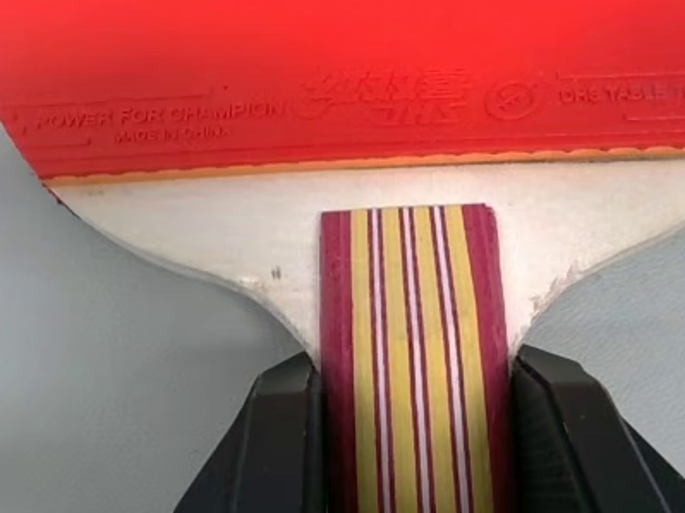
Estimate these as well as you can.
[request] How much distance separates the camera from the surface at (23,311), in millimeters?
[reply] about 114 millimeters
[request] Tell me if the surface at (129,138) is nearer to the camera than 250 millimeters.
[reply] yep
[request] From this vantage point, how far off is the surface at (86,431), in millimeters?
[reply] about 106 millimeters
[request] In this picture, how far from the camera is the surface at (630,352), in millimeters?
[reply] about 110 millimeters
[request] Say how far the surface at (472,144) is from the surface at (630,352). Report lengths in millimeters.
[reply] about 44 millimeters
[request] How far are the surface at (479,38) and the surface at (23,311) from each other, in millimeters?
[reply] about 87 millimeters
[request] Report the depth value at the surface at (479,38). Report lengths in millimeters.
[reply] about 108 millimeters
